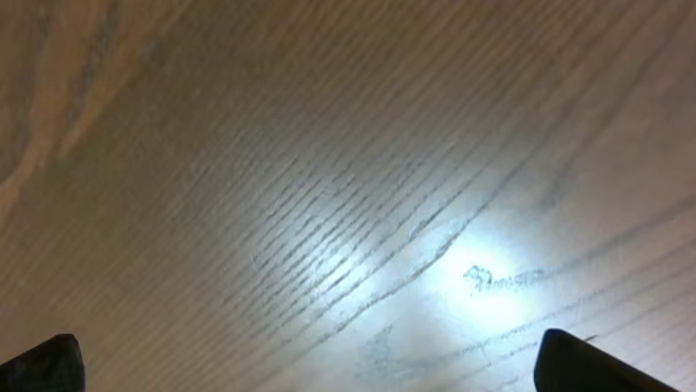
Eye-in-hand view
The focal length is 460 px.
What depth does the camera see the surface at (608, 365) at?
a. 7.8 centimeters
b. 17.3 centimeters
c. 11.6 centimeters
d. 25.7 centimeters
a
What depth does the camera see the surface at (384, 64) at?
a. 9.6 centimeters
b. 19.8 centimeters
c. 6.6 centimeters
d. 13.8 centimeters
b
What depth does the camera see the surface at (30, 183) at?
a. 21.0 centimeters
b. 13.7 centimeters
a
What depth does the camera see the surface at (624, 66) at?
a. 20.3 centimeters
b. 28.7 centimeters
a
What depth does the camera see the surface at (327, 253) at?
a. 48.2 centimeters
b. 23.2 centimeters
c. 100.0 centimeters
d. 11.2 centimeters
b
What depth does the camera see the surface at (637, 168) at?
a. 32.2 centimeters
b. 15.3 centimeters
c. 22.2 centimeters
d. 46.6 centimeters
c
